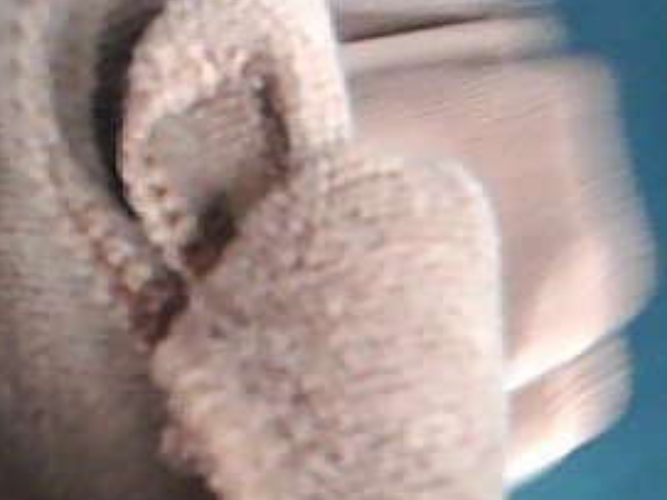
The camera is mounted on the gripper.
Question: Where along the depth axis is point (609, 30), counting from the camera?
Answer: Approx. 28.0 cm

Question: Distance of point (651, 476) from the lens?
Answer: Approx. 27.5 cm

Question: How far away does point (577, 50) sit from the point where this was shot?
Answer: Approx. 27.2 cm

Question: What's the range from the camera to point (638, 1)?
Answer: Approx. 28.6 cm

